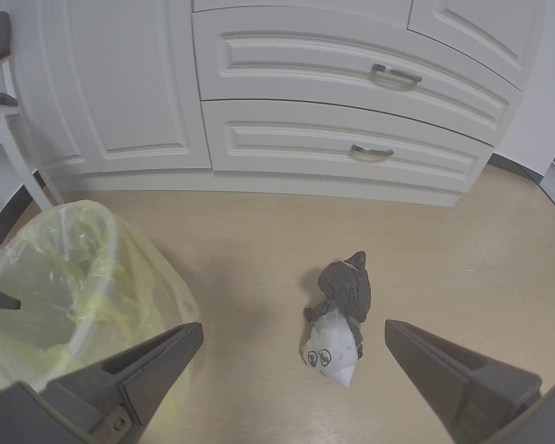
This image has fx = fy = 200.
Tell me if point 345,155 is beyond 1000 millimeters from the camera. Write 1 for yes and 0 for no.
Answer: 0
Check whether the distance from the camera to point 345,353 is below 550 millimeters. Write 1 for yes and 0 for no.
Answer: 1
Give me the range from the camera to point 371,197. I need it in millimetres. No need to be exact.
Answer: 561
